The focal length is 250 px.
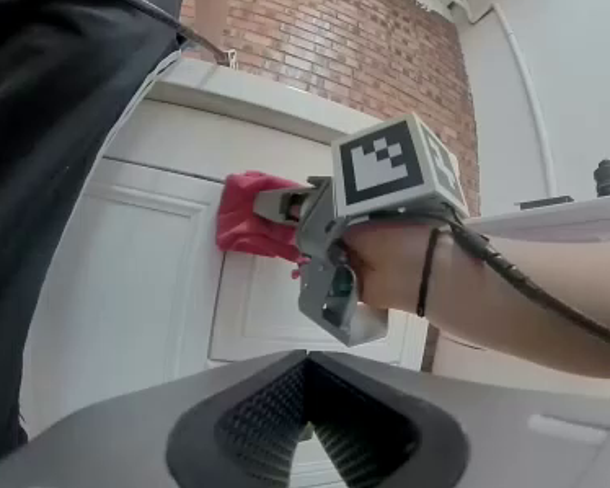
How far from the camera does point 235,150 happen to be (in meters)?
0.310

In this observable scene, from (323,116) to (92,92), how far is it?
0.271 meters

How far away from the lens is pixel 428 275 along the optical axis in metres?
0.154

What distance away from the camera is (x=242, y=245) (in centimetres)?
26.9

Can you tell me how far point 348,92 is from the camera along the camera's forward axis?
3.153 ft

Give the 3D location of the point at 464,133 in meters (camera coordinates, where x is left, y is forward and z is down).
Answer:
(-0.946, 1.229, -0.646)

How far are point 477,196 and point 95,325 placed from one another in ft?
5.312

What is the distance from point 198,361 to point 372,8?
1.803 metres

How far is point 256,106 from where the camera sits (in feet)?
0.944

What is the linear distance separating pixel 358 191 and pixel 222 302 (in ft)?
0.724

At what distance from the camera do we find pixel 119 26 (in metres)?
0.135

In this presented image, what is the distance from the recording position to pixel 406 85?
1091 millimetres

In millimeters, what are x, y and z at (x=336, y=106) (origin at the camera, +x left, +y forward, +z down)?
(-46, 322, -197)

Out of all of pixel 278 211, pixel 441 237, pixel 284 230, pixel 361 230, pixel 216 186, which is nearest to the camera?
pixel 441 237

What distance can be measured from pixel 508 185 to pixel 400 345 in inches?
50.45

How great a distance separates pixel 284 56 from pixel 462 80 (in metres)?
1.261

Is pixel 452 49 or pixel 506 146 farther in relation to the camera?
pixel 452 49

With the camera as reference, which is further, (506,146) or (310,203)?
(506,146)

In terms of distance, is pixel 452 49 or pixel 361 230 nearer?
pixel 361 230

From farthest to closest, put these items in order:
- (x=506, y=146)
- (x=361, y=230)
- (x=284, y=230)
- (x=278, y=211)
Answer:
1. (x=506, y=146)
2. (x=284, y=230)
3. (x=278, y=211)
4. (x=361, y=230)

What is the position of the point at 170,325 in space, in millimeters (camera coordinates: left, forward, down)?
(163, 272, 101)

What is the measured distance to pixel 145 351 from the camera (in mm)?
260

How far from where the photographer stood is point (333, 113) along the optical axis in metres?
0.320
